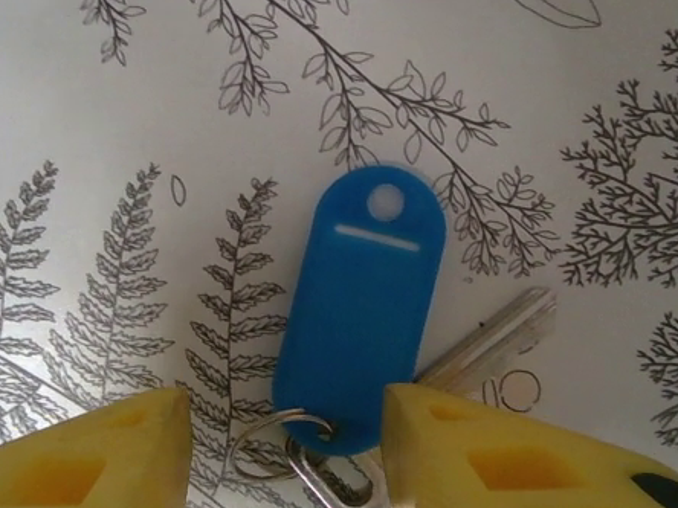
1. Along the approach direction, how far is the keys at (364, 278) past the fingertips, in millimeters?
12
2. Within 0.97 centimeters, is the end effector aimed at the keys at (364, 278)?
No
